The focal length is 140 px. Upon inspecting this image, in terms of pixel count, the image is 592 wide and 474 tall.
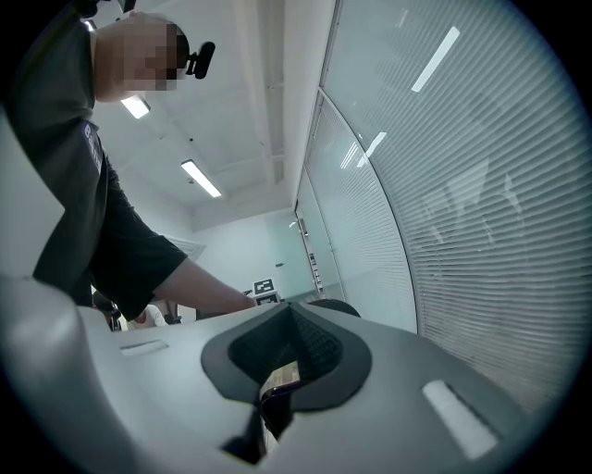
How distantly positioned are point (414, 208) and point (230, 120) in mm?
2918

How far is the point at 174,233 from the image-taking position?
9.879 feet

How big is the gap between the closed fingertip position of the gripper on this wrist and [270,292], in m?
0.25

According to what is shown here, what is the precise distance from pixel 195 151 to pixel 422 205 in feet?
11.44

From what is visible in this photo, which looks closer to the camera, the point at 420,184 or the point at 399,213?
the point at 420,184

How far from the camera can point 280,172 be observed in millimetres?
3770

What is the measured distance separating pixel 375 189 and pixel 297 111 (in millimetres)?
1627

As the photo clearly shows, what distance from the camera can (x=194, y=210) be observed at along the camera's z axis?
378.9 centimetres

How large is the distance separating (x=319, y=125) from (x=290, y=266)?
325.2 centimetres

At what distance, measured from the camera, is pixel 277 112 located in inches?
80.83

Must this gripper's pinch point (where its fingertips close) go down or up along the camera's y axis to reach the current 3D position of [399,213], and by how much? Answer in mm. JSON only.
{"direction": "up", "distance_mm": 166}

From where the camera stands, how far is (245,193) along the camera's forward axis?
13.113 ft

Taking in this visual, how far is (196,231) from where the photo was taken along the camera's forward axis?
3708 millimetres

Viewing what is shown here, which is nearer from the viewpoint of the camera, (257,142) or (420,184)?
(420,184)

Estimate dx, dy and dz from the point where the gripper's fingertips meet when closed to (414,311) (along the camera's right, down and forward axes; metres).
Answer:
(0.673, 0.380, 0.478)

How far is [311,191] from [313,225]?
62.2 cm

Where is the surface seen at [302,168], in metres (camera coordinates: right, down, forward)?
(0.112, -1.095, 2.209)

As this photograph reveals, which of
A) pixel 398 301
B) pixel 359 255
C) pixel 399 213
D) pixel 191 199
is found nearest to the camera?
pixel 399 213

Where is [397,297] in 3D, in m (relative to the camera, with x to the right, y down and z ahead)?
(0.672, 0.421, 0.765)

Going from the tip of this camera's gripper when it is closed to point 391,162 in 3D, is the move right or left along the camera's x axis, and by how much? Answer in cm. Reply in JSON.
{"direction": "right", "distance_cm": 49.8}

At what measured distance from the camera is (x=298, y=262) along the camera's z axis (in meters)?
3.79

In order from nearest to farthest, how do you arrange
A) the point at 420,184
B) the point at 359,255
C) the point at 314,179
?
the point at 420,184, the point at 359,255, the point at 314,179

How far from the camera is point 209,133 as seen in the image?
200.9 cm

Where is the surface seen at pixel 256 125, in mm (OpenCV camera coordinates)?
(-743, -2049, 2185)

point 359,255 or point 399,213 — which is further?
point 359,255

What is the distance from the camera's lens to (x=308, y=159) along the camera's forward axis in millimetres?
1871

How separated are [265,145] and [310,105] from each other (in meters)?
1.88
